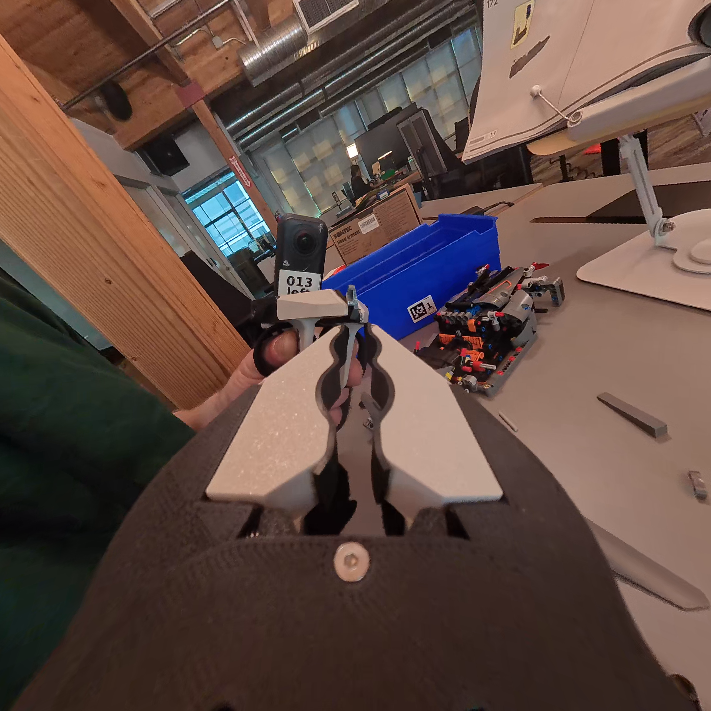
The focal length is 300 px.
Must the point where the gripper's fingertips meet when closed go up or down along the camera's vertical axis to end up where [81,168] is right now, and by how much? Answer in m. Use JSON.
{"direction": "up", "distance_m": 0.329}

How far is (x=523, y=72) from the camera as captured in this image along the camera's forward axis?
1.157 feet

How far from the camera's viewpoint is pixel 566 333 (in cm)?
32.0

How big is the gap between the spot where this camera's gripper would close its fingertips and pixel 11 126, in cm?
71.7

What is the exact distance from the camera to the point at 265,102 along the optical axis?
16.109 ft

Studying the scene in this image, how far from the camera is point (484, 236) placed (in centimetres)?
41.5

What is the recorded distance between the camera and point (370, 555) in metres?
0.051

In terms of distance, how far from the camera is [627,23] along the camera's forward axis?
0.255 metres

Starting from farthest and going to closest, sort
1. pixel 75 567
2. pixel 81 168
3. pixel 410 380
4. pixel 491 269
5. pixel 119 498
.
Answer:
pixel 81 168 > pixel 491 269 > pixel 119 498 > pixel 75 567 > pixel 410 380

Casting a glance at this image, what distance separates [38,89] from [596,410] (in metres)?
0.994

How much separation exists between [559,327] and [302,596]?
37.8 centimetres

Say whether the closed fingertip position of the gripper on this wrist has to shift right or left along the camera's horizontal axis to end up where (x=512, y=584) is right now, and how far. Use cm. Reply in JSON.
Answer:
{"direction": "right", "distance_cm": 2.4}

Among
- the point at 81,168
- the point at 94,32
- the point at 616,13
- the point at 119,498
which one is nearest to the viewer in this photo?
the point at 119,498

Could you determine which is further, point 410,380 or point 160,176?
point 160,176

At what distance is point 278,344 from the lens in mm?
200

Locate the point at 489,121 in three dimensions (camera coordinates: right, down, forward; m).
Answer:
(0.175, -0.306, 0.389)

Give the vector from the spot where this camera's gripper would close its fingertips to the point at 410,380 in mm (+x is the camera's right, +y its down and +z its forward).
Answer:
(17, 23, -56)

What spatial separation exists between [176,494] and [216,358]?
26.53 inches

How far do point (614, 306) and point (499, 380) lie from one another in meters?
0.151

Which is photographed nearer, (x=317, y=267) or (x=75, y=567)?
(x=75, y=567)

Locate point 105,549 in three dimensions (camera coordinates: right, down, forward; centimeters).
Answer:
(-15.2, 11.8, 18.2)

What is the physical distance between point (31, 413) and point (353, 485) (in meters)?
0.246

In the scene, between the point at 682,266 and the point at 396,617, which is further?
the point at 682,266

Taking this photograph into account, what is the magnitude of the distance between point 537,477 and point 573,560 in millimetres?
17

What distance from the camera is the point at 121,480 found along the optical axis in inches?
8.45

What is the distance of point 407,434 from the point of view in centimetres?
7.8

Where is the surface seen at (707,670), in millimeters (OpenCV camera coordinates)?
(149, 134, 126)
